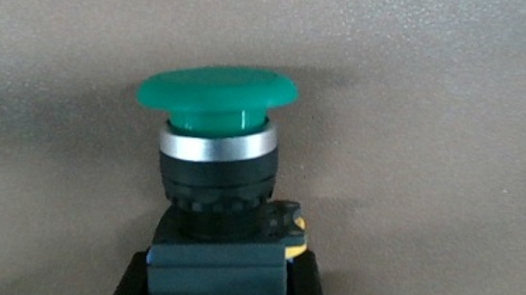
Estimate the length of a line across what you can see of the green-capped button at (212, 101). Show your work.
True size ≈ 3.7 cm
Edges: (139, 101), (291, 101)
Size in the image = 291 - 139 = 152 px
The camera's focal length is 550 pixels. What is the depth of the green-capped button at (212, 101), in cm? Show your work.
Distance from the camera = focal length * true size / size in the image = 550 * 3.7 / 152 = 13.4 cm
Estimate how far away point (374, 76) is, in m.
0.151
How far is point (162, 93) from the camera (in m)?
0.129
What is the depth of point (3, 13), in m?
0.153
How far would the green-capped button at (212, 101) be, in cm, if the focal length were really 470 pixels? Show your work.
Distance from the camera = focal length * true size / size in the image = 470 * 3.7 / 152 = 11.4 cm
